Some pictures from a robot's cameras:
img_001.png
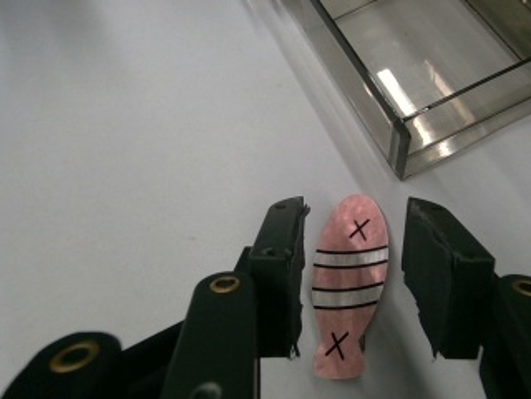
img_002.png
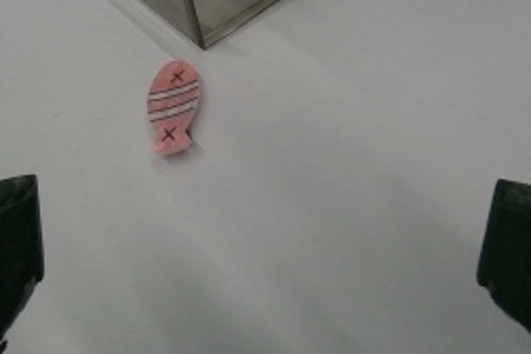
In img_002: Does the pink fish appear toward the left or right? left
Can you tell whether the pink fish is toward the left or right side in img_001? right
